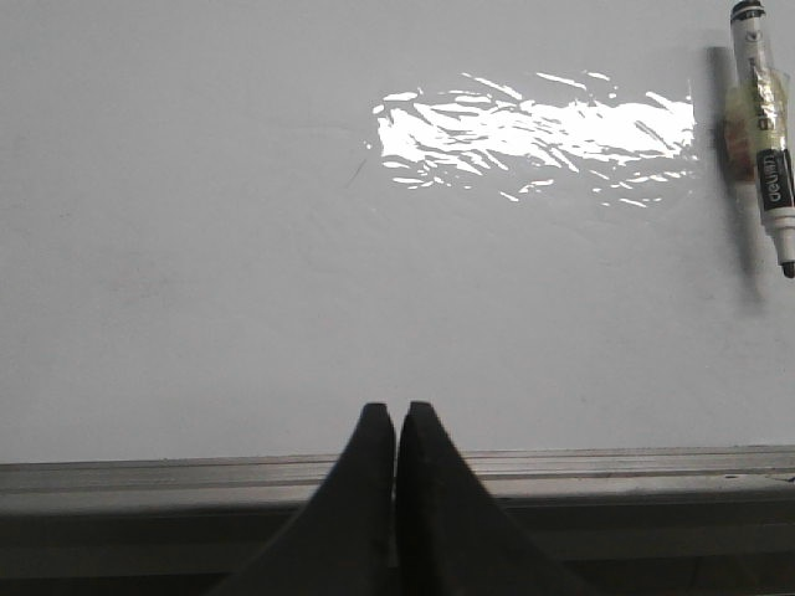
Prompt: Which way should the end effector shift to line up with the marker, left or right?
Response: right

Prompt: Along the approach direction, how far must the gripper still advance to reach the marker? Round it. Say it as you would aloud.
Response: twenty centimetres

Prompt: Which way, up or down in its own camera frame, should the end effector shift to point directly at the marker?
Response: up

